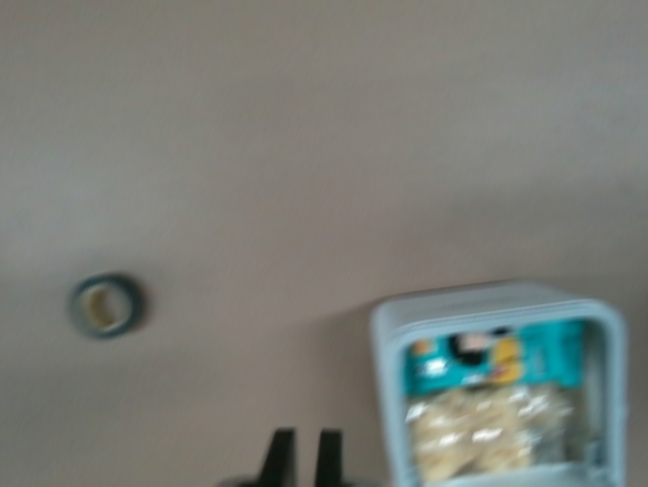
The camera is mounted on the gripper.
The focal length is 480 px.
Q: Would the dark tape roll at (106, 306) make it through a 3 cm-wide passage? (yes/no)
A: no
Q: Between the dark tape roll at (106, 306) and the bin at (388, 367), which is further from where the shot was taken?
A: Farther: the dark tape roll
